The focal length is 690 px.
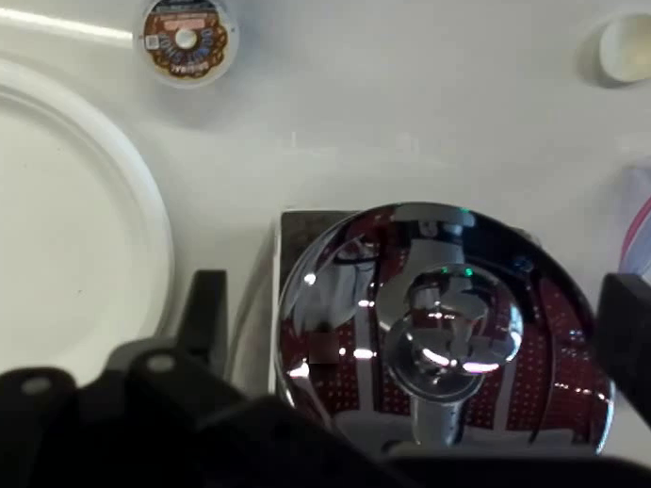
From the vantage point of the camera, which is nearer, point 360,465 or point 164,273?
point 360,465

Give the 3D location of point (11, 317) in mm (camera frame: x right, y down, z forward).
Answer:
(-190, 44, 407)

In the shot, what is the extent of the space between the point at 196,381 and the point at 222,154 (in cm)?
29.3

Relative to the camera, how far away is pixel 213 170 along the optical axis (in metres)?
0.392

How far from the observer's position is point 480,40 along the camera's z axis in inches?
15.09

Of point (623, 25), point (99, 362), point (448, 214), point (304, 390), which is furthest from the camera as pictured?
point (99, 362)

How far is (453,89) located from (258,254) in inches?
5.77

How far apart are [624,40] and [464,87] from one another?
0.288 ft

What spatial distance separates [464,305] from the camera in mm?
271

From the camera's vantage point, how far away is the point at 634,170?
415 millimetres

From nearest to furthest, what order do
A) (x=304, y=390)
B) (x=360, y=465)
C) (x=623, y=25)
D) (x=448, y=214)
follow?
(x=360, y=465), (x=304, y=390), (x=448, y=214), (x=623, y=25)

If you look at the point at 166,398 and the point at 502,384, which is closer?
the point at 166,398

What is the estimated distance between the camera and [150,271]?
390mm

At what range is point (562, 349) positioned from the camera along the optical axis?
0.891ft

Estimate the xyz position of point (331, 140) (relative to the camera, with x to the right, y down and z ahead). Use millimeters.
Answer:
(3, -59, 394)

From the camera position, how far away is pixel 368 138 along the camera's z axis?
15.57 inches

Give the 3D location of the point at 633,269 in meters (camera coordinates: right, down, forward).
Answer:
(0.161, 0.013, 0.376)

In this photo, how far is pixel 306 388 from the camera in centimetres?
25.3

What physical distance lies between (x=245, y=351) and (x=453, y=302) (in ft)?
0.635

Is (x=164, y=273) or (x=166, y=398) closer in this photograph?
(x=166, y=398)

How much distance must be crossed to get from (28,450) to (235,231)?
0.317 metres

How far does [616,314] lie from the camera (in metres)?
0.155

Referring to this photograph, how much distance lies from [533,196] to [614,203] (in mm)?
49
